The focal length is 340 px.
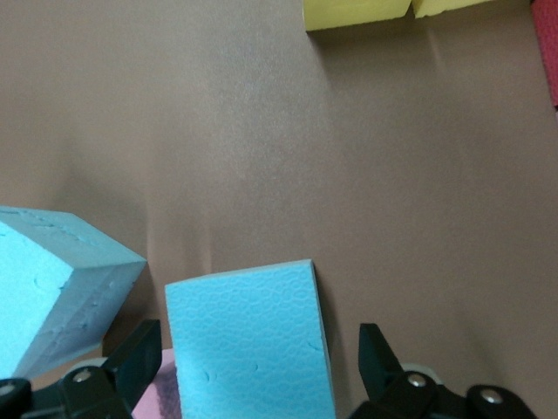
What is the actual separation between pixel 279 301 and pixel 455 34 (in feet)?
0.593

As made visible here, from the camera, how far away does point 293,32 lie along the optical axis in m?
0.203

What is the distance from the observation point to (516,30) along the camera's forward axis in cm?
18.8

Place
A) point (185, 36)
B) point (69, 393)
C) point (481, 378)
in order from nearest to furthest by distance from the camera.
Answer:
point (69, 393)
point (481, 378)
point (185, 36)

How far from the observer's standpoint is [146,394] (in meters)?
0.179

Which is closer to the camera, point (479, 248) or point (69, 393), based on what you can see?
point (69, 393)

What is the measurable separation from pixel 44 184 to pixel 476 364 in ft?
0.895

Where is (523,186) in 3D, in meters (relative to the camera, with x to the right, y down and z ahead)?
(0.130, -0.014, 0.180)

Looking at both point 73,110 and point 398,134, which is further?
point 73,110

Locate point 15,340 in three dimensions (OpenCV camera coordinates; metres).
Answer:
(-0.110, 0.052, 0.138)

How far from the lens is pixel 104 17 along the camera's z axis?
0.219m

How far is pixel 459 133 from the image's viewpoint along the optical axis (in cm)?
18.7

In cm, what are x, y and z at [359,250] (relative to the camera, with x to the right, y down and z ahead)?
(4.3, 2.1, 18.7)

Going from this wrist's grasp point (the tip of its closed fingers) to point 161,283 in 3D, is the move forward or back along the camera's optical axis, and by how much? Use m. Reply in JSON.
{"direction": "forward", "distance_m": 0.033}

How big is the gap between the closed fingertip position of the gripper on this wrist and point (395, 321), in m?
0.074

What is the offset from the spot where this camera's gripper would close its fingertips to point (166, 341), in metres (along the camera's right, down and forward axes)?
(-0.056, 0.012, 0.029)

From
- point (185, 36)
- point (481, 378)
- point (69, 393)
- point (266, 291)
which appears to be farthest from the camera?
point (185, 36)

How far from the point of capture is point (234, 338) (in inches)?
5.11

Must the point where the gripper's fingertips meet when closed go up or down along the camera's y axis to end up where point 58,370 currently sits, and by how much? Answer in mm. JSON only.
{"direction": "down", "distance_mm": 31}

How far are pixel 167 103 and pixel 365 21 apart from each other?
0.128 m

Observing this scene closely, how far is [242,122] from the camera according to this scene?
0.202 metres

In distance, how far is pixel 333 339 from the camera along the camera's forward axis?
0.603 feet

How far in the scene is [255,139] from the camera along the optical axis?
20.0 cm

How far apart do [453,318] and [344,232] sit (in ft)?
0.238

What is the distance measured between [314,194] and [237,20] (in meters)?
0.119

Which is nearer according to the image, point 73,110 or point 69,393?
point 69,393

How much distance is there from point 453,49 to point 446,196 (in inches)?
3.36
